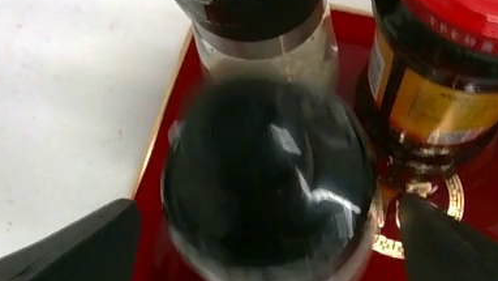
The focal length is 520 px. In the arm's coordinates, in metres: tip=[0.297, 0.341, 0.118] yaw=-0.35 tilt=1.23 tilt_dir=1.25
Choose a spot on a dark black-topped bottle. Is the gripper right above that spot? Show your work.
Dark black-topped bottle: pixel (270, 192)
Spot straight below the gripper: (267, 208)
Gap right in the image ≈ 0.005 m
Gap up in the image ≈ -0.005 m (measured parallel to the ground, though from here the point appears above the landing spot)
Image right, in the arm's axes = (cos(yaw), sin(yaw)) = (cos(-0.35), sin(-0.35)) = (0.939, -0.343)
Image up, in the arm's axes = (-sin(yaw), cos(yaw)) = (0.343, 0.939)
Move = gap right × image right + gap up × image up = 0.005 × (0.939, -0.343) + (-0.005) × (0.343, 0.939) = (0.003, -0.006) m
Goal = tip + move = (0.297, 0.341) + (0.003, -0.006) = (0.300, 0.335) m
Length of the move = √(0.003² + (-0.006)²) = 0.007 m
Lined up (within 0.02 m)? 0.007 < 0.02, so yes
